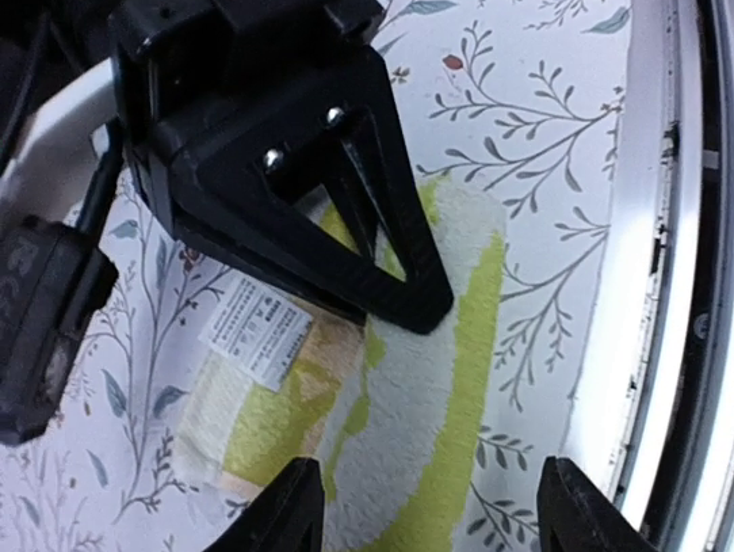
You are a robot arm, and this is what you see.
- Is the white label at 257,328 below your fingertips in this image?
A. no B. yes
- A
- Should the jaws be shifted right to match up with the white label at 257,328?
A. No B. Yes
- A
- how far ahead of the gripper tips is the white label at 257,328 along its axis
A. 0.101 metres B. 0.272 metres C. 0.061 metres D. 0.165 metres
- C
